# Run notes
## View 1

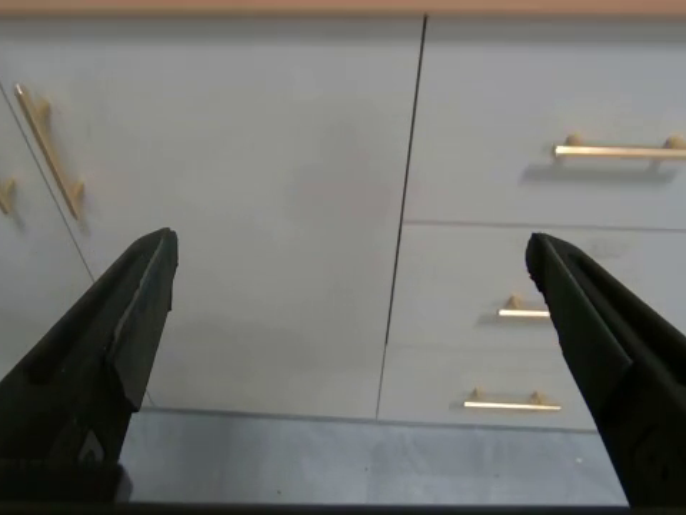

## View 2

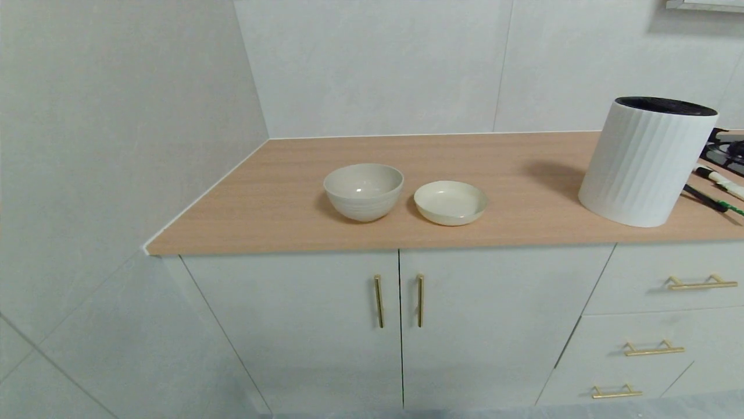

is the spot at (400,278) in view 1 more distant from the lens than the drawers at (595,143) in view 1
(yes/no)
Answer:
yes
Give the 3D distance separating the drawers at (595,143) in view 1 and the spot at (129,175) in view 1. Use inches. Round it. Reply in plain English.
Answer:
Roughly 18 inches.
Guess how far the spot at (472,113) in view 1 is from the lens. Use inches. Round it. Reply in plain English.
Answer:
I'd say 16 inches.
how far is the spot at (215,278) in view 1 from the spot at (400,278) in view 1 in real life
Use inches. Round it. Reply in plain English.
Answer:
Close to 9 inches.
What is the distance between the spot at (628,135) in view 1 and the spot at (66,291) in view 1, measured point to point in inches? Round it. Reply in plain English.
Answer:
Somewhere around 26 inches.
